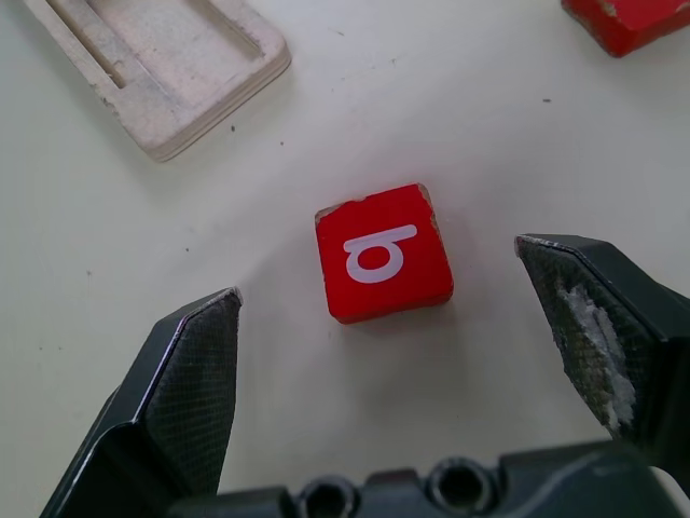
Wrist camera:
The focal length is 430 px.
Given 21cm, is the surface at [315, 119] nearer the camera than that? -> Yes
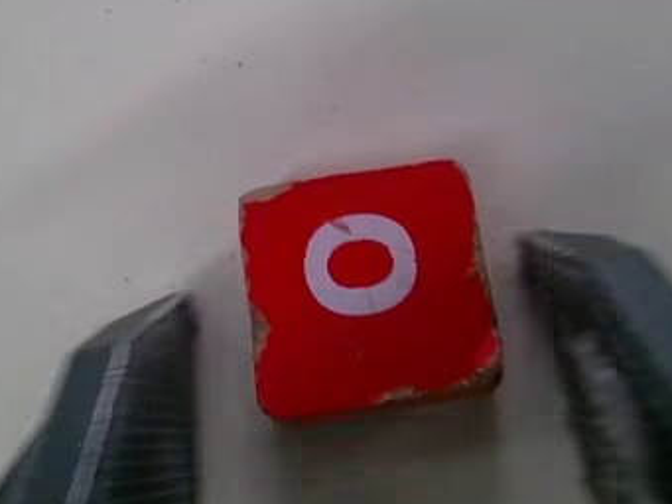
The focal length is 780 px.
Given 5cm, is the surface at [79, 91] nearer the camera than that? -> No
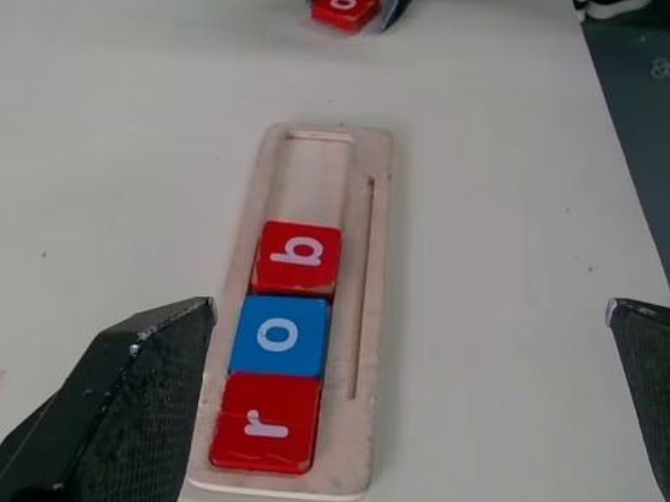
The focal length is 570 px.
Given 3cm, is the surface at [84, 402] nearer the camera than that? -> No
